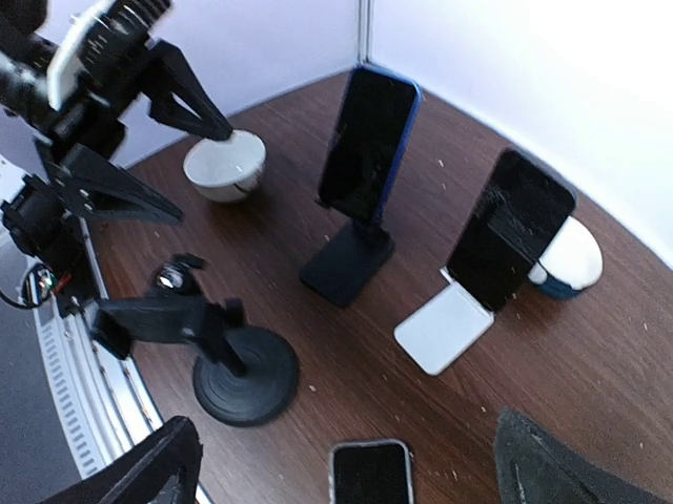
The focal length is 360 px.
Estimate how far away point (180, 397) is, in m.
0.335
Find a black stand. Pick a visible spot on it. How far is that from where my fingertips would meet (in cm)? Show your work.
Where the fingertips would meet: at (347, 440), depth ≈ 9.2 cm
Black stand: at (340, 270), depth ≈ 42.5 cm
Forward = object depth − fingertip depth = 42.5 − 9.2 = 33.3 cm
Right of the fingertips ≈ -0.4 cm
Down from the fingertips ≈ -3.0 cm
Straight-line distance = √(forward² + right² + down²) = √(33.3² + (-0.4)² + (-3.0)²) = 33.4 cm
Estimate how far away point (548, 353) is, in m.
0.362
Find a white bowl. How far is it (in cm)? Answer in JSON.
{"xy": [223, 170], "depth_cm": 51.0}
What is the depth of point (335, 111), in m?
0.643
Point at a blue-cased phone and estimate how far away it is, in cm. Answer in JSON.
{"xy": [380, 105], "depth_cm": 29.5}
